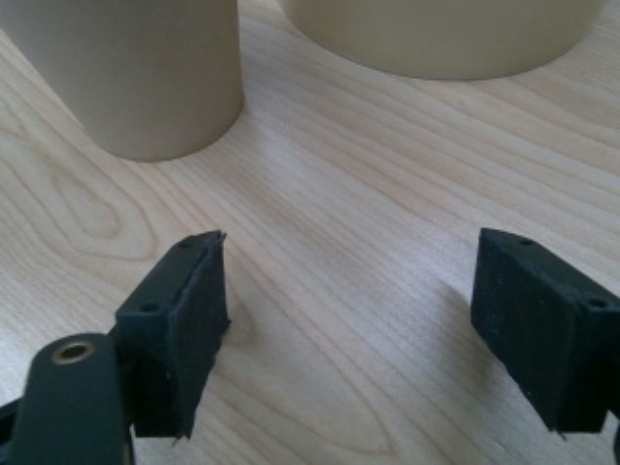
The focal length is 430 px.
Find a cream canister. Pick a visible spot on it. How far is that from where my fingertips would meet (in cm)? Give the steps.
Where the fingertips would meet: at (346, 262), depth ≈ 11.2 cm
Cream canister: at (446, 32), depth ≈ 13.3 cm
Ahead = object depth − fingertip depth = 13.3 − 11.2 = 2.1 cm
Right of the fingertips ≈ 3.3 cm
Down from the fingertips ≈ -7.1 cm
Straight-line distance = √(ahead² + right² + down²) = √(2.1² + 3.3² + (-7.1)²) = 8.1 cm
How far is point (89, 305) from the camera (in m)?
0.11
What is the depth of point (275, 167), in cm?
13.0
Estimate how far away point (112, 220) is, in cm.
12.0
